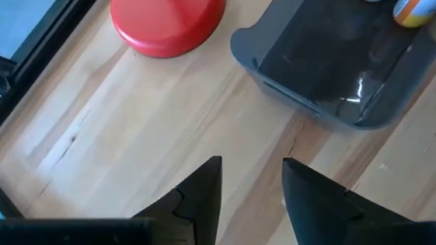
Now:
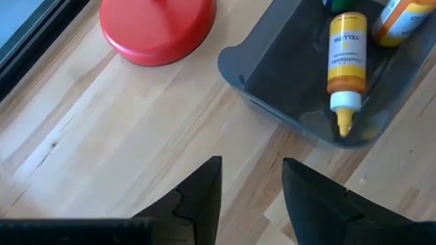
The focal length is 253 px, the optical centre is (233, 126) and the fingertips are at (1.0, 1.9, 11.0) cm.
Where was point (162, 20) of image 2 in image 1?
[173, 10]
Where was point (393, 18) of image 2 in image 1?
out of view
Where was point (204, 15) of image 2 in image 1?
[215, 2]
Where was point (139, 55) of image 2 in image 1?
[151, 47]
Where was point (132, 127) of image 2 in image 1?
[147, 118]
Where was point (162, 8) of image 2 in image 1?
out of view
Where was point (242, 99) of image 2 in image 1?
[256, 84]
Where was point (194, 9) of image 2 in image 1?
out of view
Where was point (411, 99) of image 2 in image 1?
out of view
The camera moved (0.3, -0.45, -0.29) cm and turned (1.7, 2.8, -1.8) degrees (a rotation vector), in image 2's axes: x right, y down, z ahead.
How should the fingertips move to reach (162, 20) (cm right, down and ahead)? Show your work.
Same point in image 1: (173, 10)
Lens distortion: small
With the camera's turn undone = (173, 10) rotated by (-1.7, -2.8, 1.8) degrees = (164, 16)
Disparity in y = 16 - 20 = -4 px, too small to triangulate
Depth by eye ~ 29.4 cm
Right of the camera = (x - centre x) * depth / focal length = (162 - 233) * 29.4 / 253 = -8.3 cm
Down from the camera = (y - centre y) * depth / focal length = (20 - 126) * 29.4 / 253 = -12.3 cm
From the fingertips = (right, down, depth) - fingertips = (-8.3, -12.3, 29.4) - (1.0, 1.9, 11.0) = (-9.3, -14.2, 18.4) cm
Between the fingers? no
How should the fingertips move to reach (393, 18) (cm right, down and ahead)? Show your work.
Same point in image 1: out of view, so can't triangulate
Depth by eye ~ 23.0 cm
Right of the camera ~ 14.8 cm
Down from the camera ~ -10.0 cm
From the fingertips = (right, down, depth) - fingertips = (14.8, -10.0, 23.0) - (1.0, 1.9, 11.0) = (13.8, -11.9, 12.0) cm
Between the fingers? no
